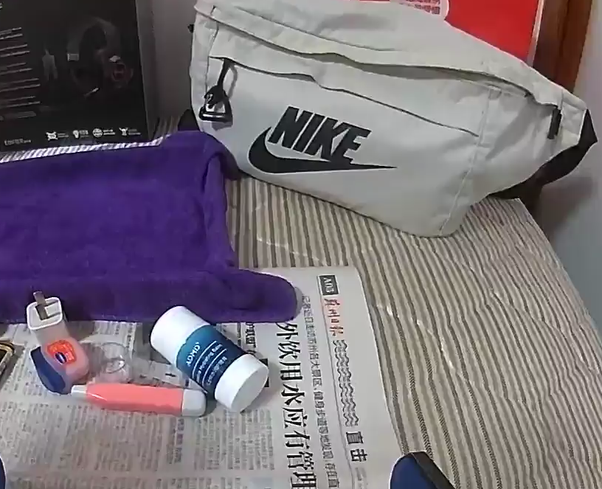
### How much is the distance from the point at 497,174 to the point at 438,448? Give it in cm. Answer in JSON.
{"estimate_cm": 26.0}

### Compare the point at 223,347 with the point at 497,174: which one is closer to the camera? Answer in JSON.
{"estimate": "point at 223,347"}

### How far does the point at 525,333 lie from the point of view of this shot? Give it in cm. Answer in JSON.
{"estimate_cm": 36.3}

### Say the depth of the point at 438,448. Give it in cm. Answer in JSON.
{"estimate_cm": 26.8}

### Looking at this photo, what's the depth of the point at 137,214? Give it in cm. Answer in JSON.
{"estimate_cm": 41.4}

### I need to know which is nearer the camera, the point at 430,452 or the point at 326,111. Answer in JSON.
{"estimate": "point at 430,452"}

